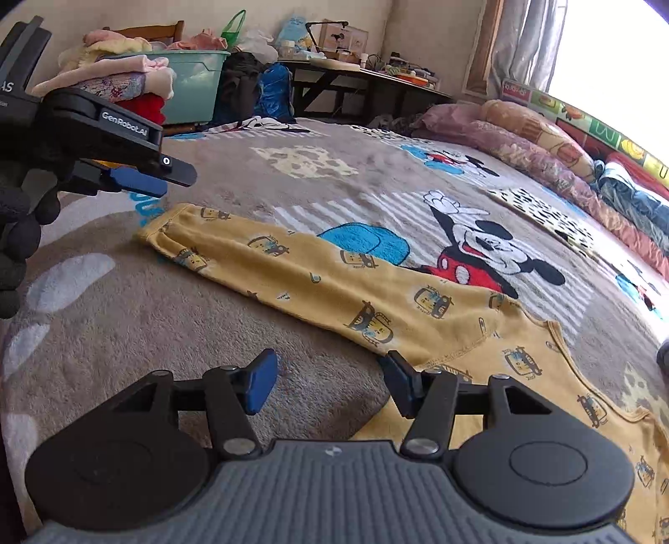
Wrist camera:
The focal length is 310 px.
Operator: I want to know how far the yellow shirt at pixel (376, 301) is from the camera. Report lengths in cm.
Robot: 21.2
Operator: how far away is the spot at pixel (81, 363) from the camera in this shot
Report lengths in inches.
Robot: 5.2
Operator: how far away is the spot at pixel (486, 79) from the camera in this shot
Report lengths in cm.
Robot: 127.4
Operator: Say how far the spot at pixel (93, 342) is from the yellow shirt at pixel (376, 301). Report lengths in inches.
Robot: 7.4
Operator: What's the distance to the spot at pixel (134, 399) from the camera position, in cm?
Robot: 6.9
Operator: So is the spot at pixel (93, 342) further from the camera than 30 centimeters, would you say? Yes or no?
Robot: No
